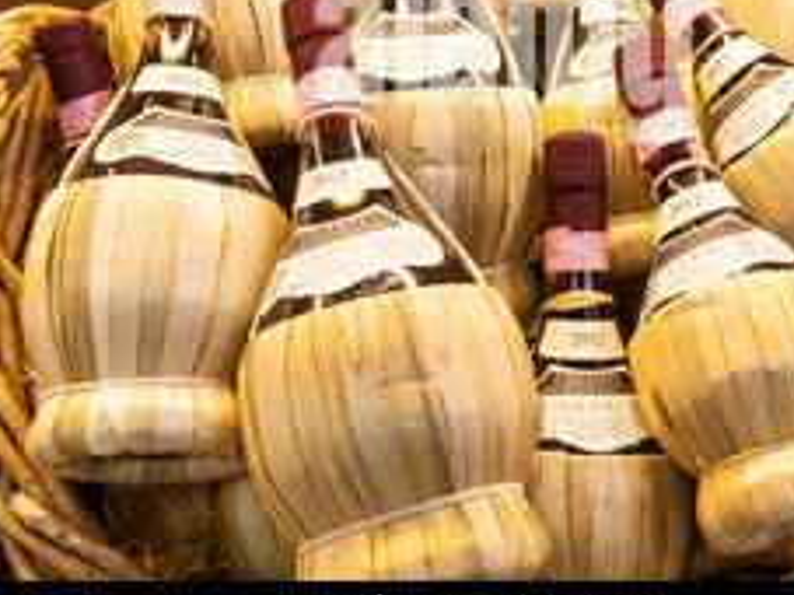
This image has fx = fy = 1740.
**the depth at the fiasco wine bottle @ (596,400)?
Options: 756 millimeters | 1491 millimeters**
756 millimeters

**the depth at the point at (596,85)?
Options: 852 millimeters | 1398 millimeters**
852 millimeters

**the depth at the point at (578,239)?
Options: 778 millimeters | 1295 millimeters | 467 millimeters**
778 millimeters

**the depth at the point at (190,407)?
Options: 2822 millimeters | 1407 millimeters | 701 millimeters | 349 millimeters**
701 millimeters

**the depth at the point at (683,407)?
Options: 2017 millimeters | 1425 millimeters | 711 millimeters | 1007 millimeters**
711 millimeters

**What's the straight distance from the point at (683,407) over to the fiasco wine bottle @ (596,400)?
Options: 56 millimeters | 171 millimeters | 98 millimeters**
56 millimeters

